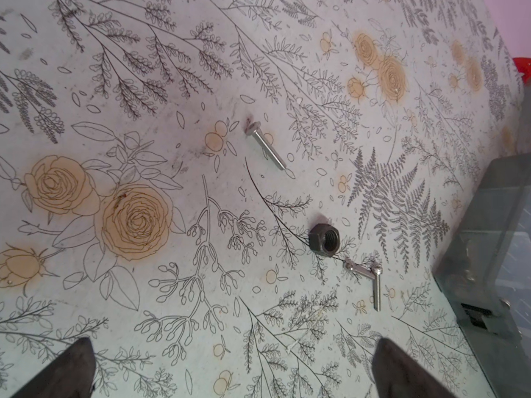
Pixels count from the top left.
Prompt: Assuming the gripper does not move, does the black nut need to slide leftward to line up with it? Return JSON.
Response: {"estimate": true}

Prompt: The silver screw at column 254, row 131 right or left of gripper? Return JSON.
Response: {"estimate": "right"}

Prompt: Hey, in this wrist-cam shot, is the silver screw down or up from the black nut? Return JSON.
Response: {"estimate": "up"}

